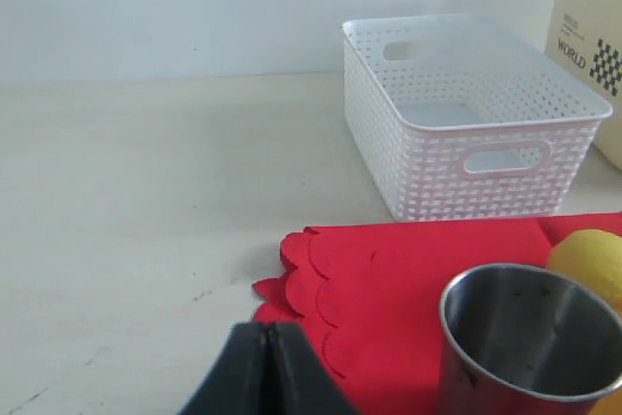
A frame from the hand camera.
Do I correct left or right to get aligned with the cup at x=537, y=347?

right

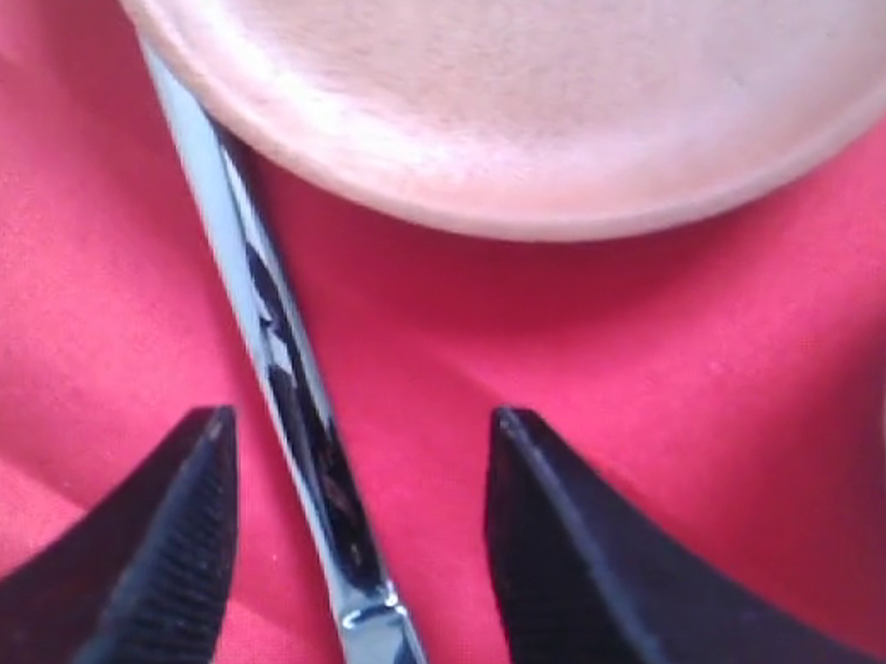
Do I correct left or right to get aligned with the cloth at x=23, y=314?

left

